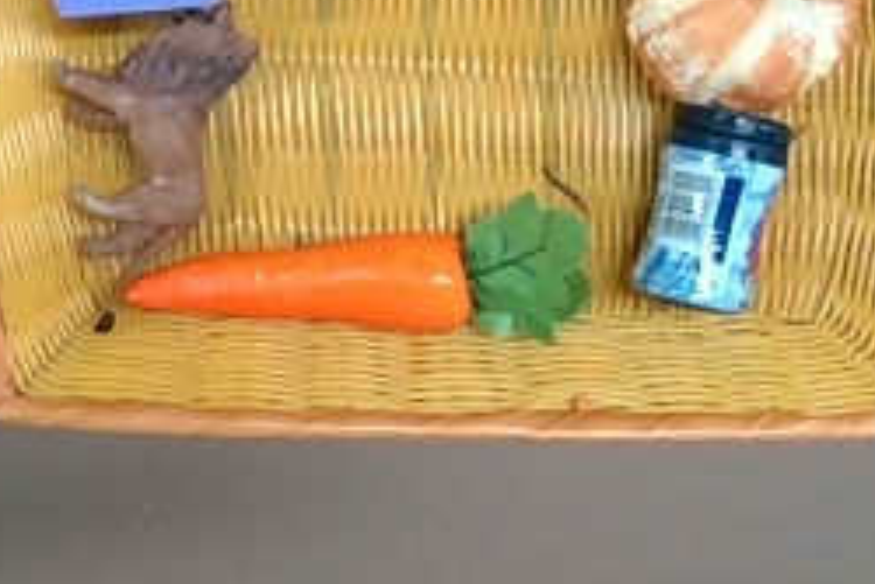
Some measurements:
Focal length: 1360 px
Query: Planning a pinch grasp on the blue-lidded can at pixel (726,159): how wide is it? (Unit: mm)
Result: 42 millimetres
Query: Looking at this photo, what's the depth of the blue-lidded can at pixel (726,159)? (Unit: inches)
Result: 20.8 inches
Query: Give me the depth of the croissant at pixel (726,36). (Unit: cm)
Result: 51.6 centimetres
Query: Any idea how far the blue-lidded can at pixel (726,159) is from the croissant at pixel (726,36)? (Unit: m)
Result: 0.047 metres
